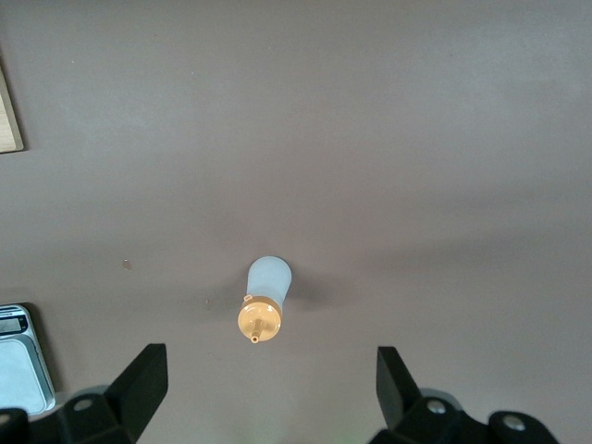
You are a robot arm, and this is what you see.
<question>Need depth of the bottle at x=265, y=298 from the camera.
(A) 15.9 cm
(B) 76.0 cm
(C) 26.8 cm
(D) 45.2 cm</question>
<answer>(D)</answer>
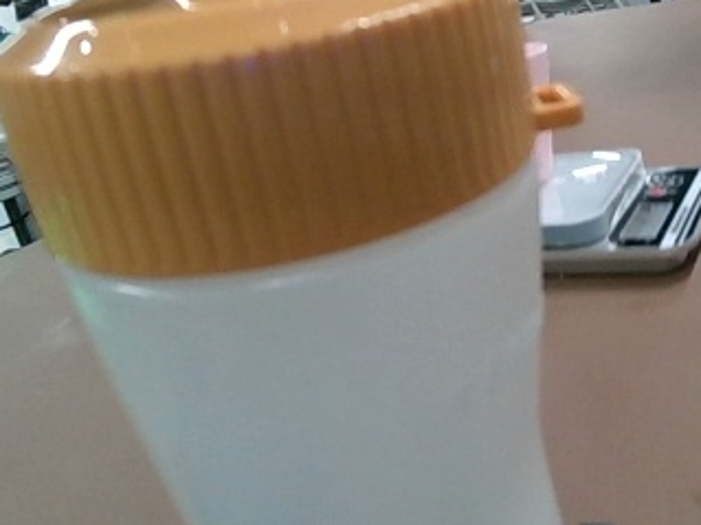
<question>Need depth of the grey scale at x=633, y=209 from the camera.
(A) 51.1 cm
(B) 26.2 cm</question>
<answer>(A)</answer>
